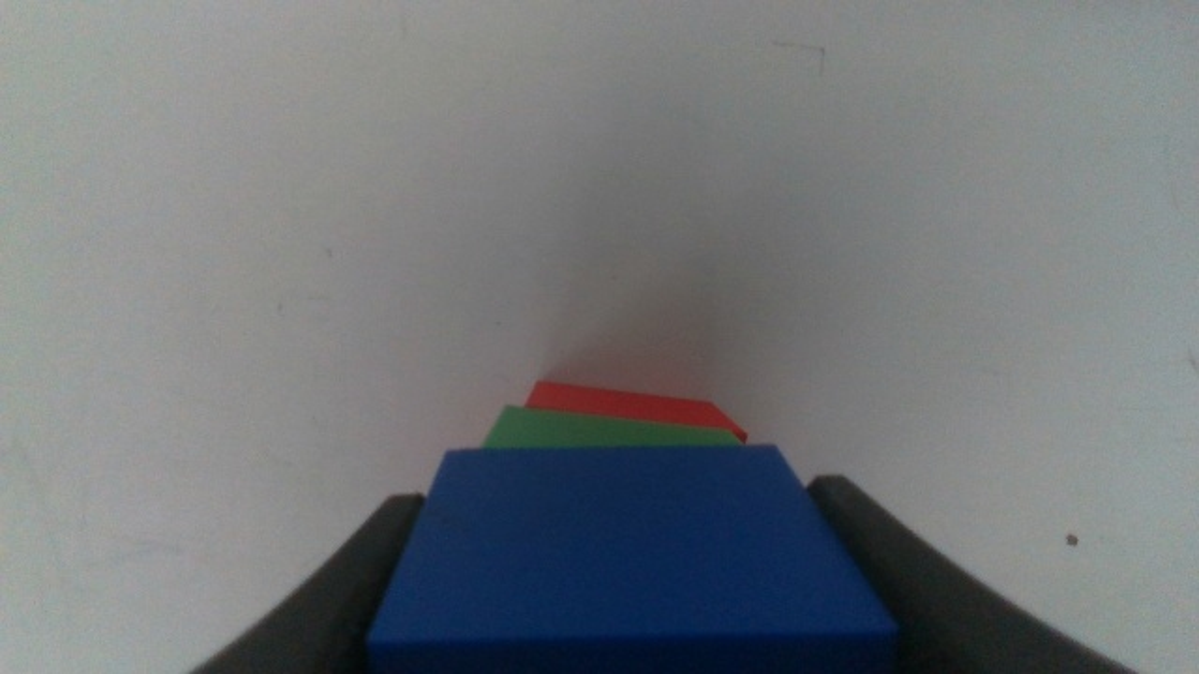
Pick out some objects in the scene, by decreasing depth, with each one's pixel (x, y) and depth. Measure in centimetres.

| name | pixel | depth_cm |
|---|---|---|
| red block | [546, 395] | 22.9 |
| green block | [516, 427] | 19.9 |

